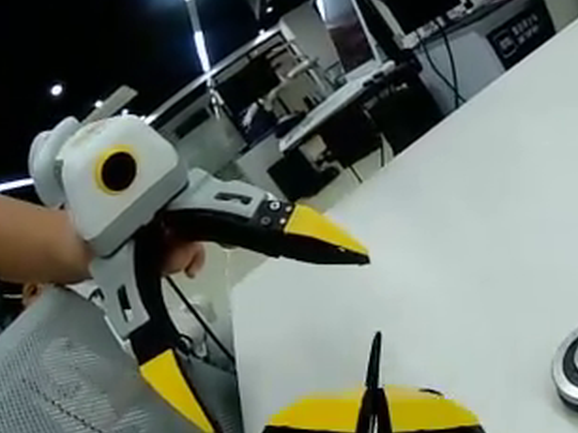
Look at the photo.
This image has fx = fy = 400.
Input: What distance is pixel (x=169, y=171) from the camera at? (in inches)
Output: 9.2
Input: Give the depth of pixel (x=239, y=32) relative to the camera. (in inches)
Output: 185.8
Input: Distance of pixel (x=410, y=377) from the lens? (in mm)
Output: 209
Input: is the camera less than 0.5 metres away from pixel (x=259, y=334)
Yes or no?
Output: yes
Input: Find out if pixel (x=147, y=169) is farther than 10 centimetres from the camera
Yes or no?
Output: yes
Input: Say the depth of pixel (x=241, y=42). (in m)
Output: 4.948
